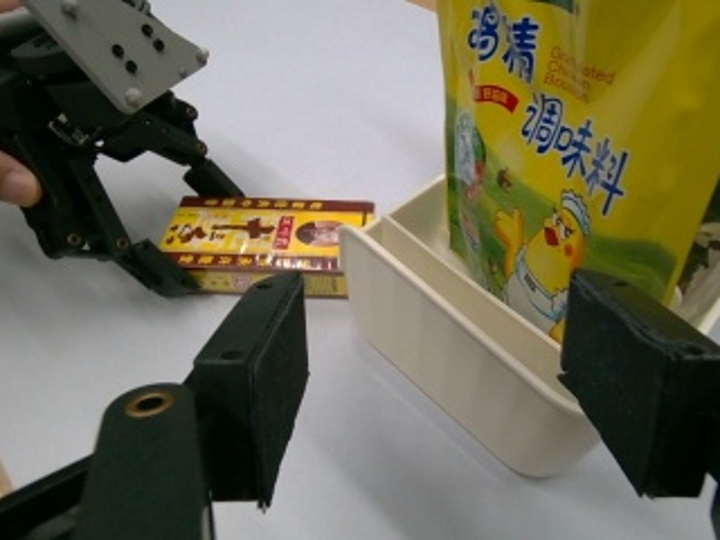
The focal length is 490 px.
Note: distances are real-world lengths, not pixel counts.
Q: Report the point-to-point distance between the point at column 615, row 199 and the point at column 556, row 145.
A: 3 centimeters
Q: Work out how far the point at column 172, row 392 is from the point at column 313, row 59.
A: 45 centimeters
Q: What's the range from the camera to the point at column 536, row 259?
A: 18 centimeters
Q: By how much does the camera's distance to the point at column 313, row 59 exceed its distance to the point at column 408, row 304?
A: 28 centimeters
